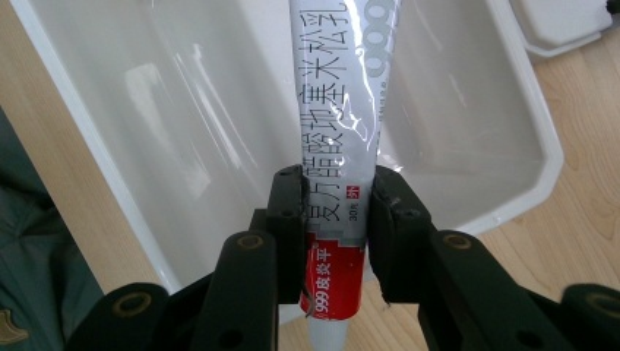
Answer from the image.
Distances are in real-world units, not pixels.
[request] How far would I have to move to get from the point at (416, 98) to the point at (528, 271) in a straight line?
[reply] 17.5 cm
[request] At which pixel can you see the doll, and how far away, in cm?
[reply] I can't find the doll in this picture.
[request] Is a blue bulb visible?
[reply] No
[request] For my depth test, please say which of the silver-and-red ointment tube and the point at (63, 97) is the farther object.
[reply] The point at (63, 97)
